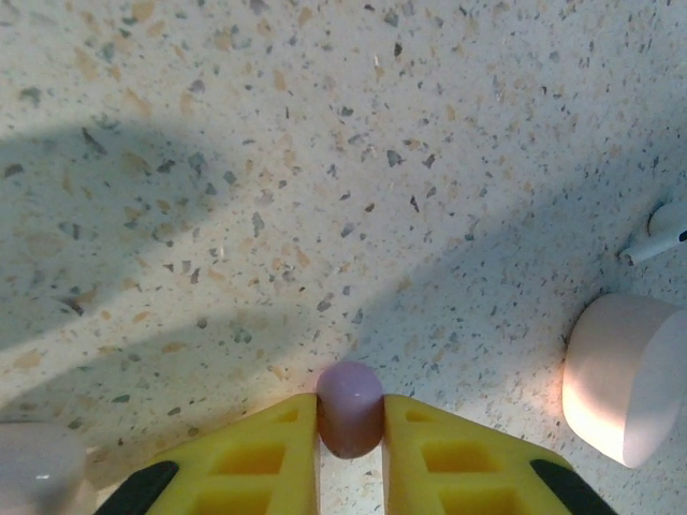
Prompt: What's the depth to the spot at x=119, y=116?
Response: Around 6.3 cm.

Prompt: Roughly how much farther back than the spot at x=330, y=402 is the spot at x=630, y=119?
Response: Around 4.2 cm.

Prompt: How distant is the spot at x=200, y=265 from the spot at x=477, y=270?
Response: Around 7.1 cm.

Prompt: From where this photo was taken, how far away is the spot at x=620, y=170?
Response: Around 13.4 cm.

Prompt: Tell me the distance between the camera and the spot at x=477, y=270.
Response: Around 11.2 cm.

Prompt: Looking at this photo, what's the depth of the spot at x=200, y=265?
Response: Around 7.5 cm.

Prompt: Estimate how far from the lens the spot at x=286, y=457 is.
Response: Around 6.5 cm.

